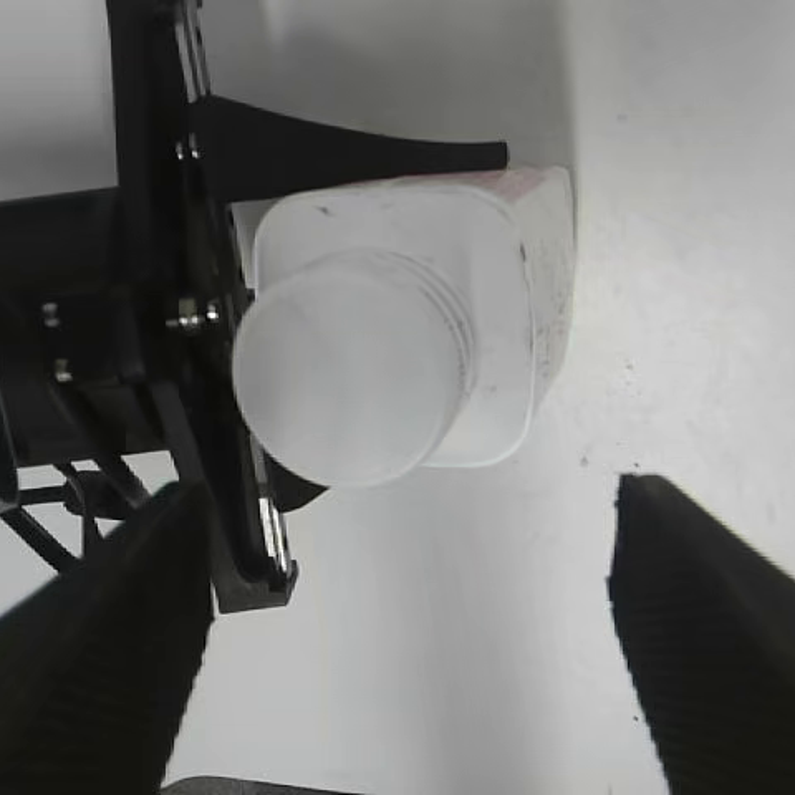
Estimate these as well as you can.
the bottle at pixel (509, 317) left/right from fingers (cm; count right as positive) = 2.0
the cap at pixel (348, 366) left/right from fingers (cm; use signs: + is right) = -1.1
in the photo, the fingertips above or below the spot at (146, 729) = above
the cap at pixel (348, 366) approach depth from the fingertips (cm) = 3.1
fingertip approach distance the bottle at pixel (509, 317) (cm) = 5.1
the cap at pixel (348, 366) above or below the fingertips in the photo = above
